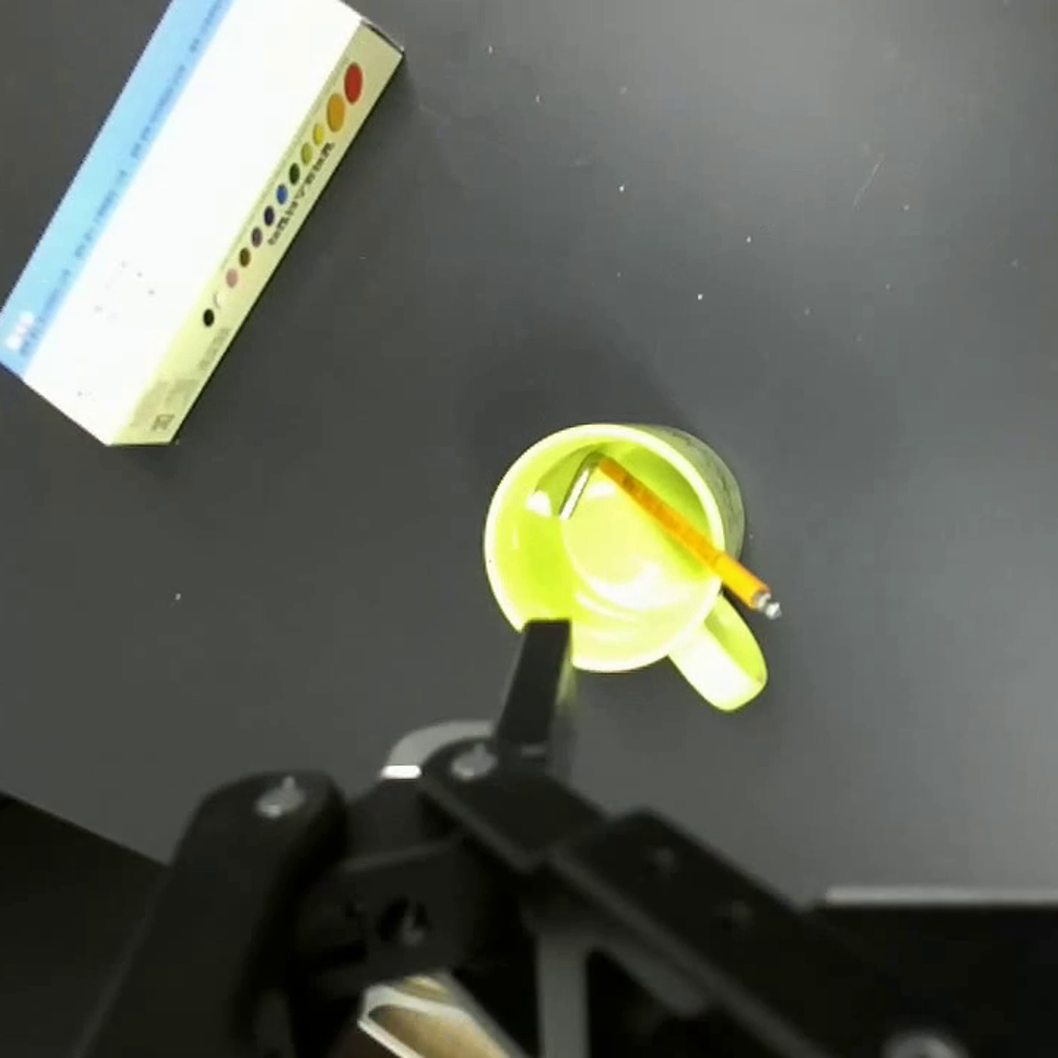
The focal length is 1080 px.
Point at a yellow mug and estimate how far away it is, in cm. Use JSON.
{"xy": [594, 567], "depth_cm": 46.4}
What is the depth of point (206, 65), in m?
0.432
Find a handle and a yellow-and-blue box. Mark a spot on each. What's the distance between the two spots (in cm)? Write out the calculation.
Handle: pixel (717, 659), depth ≈ 38.9 cm
Yellow-and-blue box: pixel (260, 71), depth ≈ 43.0 cm
Gap across the image ≈ 29.2 cm
Depth gap = 43.0 − 38.9 = 4.1 cm
Straight-line distance = √(gap across the image² + depth gap²) = √(29.2² + 4.1²) = 29.5 cm
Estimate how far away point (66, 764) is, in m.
0.528
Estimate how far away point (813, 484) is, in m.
0.457
